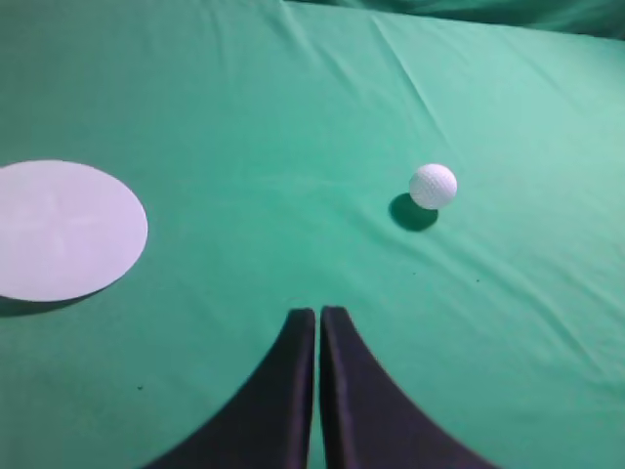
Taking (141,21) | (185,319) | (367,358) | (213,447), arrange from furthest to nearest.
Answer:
(141,21), (185,319), (367,358), (213,447)

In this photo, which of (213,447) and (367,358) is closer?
(213,447)

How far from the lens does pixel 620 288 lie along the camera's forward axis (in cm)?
40.9

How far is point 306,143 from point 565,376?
11.08 inches

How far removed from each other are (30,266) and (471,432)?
28.9 centimetres

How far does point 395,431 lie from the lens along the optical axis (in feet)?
0.23

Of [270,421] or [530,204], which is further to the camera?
[530,204]

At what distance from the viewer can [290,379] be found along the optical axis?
0.274ft

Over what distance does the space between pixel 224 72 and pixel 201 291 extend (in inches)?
10.72

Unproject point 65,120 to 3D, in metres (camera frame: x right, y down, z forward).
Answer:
(-0.204, -0.081, 0.401)

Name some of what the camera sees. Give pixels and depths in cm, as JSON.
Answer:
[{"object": "flat white round plate", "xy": [63, 230], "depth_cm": 32.2}, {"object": "ball", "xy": [433, 185], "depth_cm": 39.8}]

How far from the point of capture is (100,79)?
44.9 cm

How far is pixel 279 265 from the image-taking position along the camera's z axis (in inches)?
13.74

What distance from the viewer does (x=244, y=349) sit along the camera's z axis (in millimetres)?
299

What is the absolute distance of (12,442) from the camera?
239mm

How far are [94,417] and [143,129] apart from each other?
24.4 cm

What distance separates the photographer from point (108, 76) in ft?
1.49

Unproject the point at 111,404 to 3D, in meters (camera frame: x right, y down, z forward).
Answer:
(-0.108, 0.100, 0.261)
